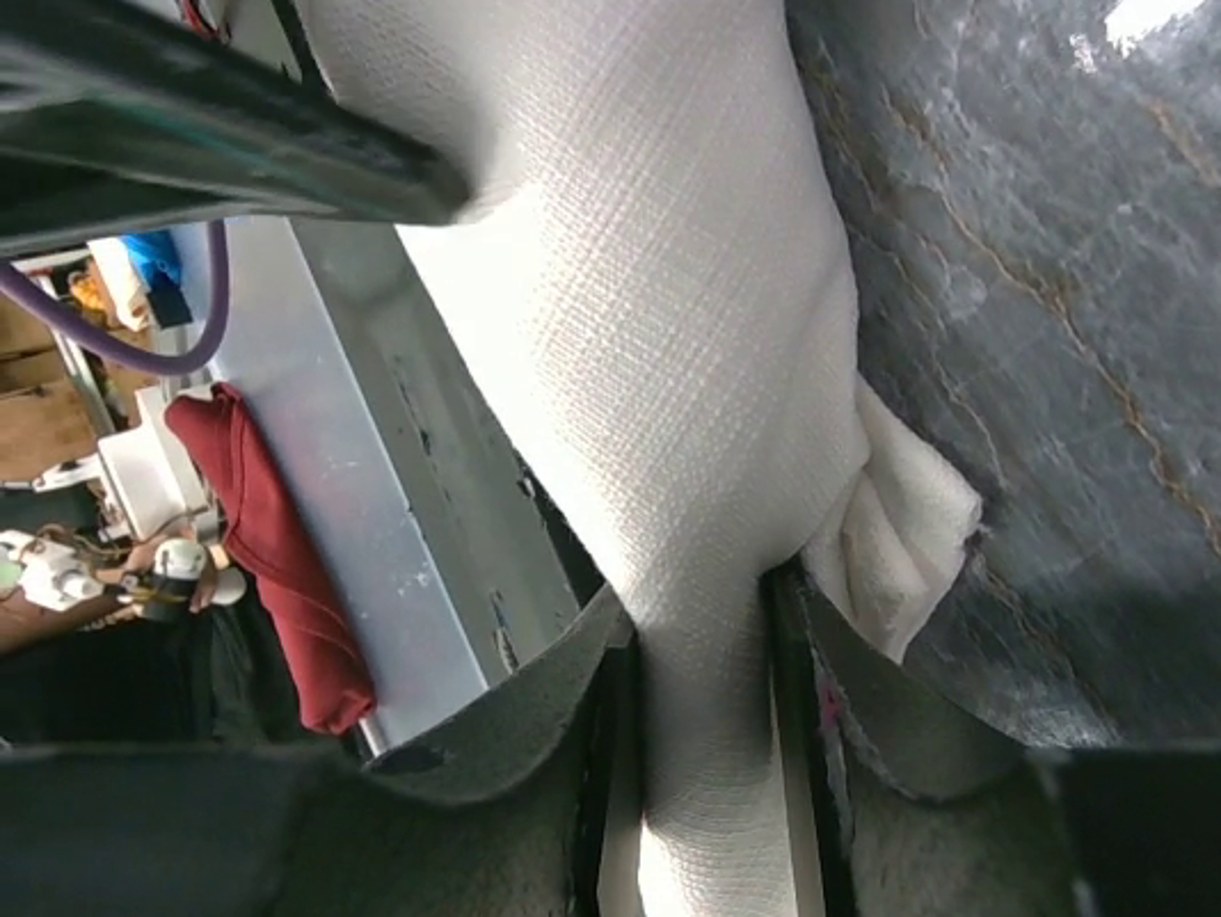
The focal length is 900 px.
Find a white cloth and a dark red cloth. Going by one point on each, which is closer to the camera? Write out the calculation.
White cloth: at (643, 289), depth ≈ 10.3 cm
Dark red cloth: at (266, 540), depth ≈ 57.6 cm
Comparison: 10.3 < 57.6
Answer: white cloth
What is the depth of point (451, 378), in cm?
26.2
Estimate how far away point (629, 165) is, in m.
0.10
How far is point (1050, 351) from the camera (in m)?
0.10
